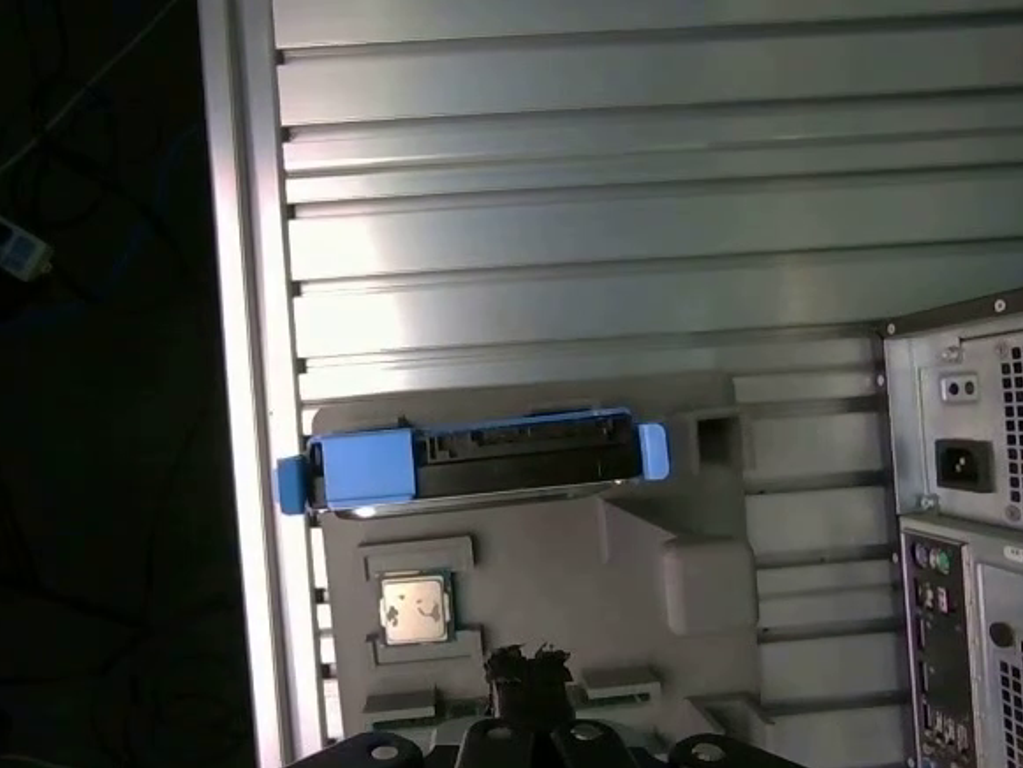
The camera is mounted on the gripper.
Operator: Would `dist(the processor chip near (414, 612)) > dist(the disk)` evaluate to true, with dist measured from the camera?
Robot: yes
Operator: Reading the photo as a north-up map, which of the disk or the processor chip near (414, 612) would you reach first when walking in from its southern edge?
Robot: the processor chip
